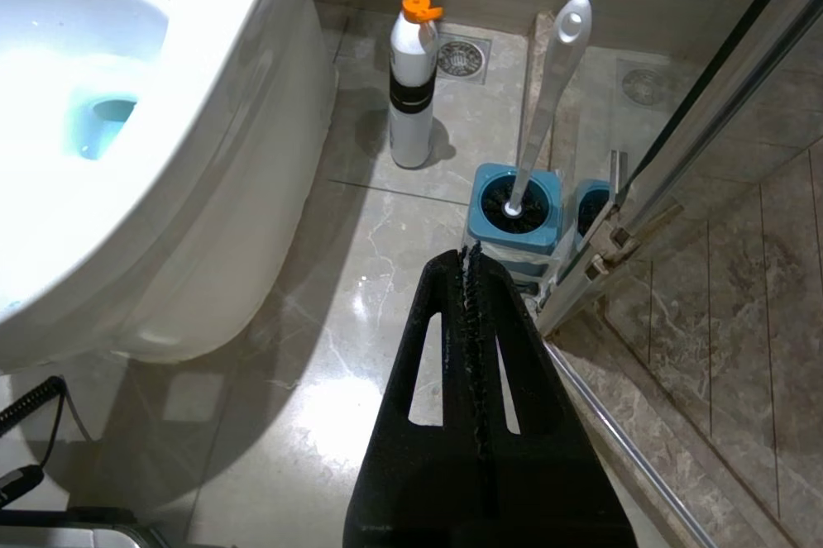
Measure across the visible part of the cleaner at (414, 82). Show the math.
Actual size: about 5.5 cm
Edge pixels: (390, 80), (434, 84)
Size in pixels = sqrt((434 - 390)^2 + (84 - 80)^2) = 44 px
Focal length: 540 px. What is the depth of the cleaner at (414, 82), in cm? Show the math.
Depth = focal length * actual size / size in pixels = 540 * 5.5 / 44 = 67.5 cm
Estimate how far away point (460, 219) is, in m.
0.794
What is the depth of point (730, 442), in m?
0.657
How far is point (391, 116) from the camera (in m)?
0.734
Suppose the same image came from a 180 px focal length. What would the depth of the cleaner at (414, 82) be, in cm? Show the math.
Depth = focal length * actual size / size in pixels = 180 * 5.5 / 44 = 22.5 cm
